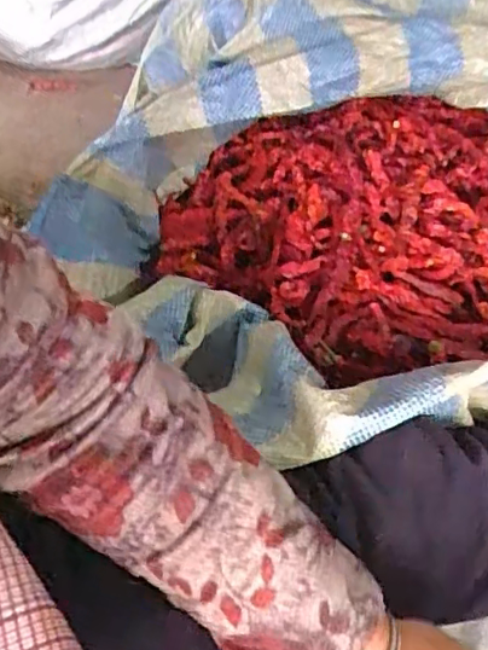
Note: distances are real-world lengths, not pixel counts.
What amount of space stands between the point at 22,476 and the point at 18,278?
0.097 metres

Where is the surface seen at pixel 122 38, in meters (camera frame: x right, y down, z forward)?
(-0.208, -0.498, 1.167)

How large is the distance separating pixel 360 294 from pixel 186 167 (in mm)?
233

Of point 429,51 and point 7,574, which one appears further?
point 429,51

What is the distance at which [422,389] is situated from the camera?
1.343 feet

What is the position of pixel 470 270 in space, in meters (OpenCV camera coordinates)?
(0.192, -0.047, 0.557)

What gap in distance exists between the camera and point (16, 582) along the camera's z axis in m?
0.295

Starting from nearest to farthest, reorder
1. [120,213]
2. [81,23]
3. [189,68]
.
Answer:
[120,213] < [189,68] < [81,23]

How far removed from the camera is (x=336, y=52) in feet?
1.770

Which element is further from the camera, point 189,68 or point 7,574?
point 189,68

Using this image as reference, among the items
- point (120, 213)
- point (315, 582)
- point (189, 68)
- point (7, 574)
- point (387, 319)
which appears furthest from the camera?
point (189, 68)

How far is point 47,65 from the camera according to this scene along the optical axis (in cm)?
123.9

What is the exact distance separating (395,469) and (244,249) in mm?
274

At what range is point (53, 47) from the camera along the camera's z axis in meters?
1.213

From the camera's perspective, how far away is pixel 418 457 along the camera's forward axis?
0.434 m

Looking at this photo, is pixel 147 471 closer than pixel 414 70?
Yes

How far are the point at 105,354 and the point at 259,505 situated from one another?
0.338 feet

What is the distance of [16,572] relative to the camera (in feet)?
0.977

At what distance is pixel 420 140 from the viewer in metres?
0.628

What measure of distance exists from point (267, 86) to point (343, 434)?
0.989ft

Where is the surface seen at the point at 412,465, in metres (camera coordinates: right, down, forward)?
(0.108, 0.089, 0.428)

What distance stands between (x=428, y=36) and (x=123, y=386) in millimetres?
422

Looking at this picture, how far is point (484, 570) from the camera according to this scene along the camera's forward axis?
1.405ft
